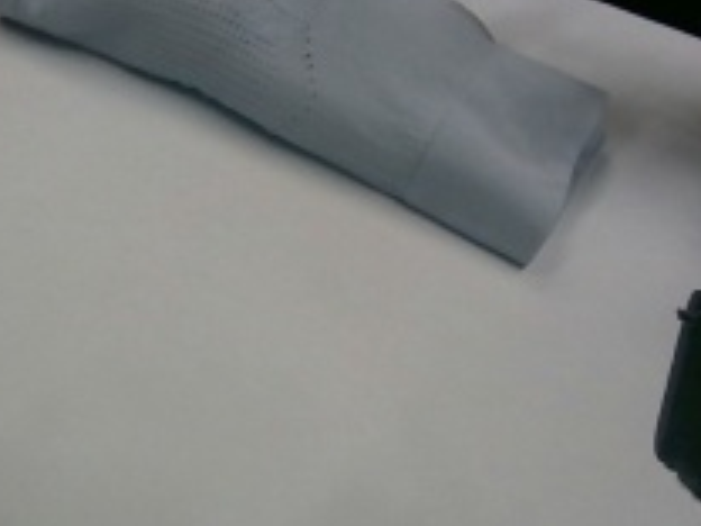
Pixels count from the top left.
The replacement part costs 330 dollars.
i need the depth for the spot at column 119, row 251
approx. 23.8 cm

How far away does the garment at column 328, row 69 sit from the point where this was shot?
approx. 30.1 cm

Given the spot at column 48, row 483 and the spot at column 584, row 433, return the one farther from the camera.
the spot at column 584, row 433

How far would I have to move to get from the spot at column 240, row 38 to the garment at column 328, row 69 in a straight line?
approx. 3.9 cm

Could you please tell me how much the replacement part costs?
330 dollars

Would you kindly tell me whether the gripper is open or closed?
I can't tell, because only a dark part that may belong to the gripper shows at the right edge.

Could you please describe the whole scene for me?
A grey-blue piece of fabric with rows of tiny holes lies across the top of a plain, pale surface. A dark object is partly visible at the right edge, and the top right corner is black. The rest of the surface looks empty.

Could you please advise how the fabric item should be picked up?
Gently pinch a loose edge.

